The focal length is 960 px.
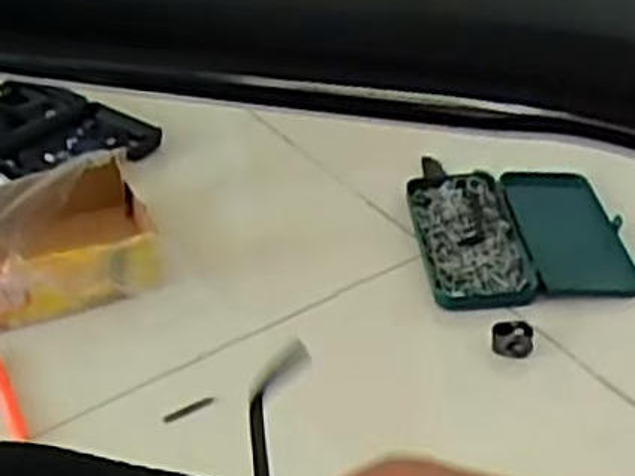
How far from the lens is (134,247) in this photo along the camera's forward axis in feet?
3.627

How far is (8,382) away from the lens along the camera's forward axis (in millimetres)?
1051

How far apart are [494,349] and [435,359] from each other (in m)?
0.067

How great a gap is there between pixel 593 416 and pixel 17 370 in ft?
2.045

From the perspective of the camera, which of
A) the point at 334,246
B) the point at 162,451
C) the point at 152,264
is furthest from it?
the point at 334,246

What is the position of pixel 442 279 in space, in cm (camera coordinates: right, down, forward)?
(14.8, 4.9, 116.9)

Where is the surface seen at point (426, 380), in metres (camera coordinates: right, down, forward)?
(0.115, 0.153, 1.044)

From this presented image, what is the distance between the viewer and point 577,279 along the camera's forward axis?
115.1 cm

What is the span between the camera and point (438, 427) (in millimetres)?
1019

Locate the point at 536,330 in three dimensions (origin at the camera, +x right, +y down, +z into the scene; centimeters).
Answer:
(24.3, 10.3, 109.8)

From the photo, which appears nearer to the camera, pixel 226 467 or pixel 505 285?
pixel 226 467

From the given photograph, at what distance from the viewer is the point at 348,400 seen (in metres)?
1.019

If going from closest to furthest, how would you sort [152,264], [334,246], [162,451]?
[162,451], [152,264], [334,246]

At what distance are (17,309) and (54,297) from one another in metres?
0.045

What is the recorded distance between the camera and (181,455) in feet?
3.325

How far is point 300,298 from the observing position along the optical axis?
1.212m

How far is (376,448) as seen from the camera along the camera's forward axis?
1.003 m

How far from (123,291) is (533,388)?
0.470m

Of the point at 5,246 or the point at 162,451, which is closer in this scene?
the point at 162,451

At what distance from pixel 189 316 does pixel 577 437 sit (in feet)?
1.467

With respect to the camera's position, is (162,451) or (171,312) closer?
(162,451)

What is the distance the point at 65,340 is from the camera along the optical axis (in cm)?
108.4

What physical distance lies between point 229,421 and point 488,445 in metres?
0.269
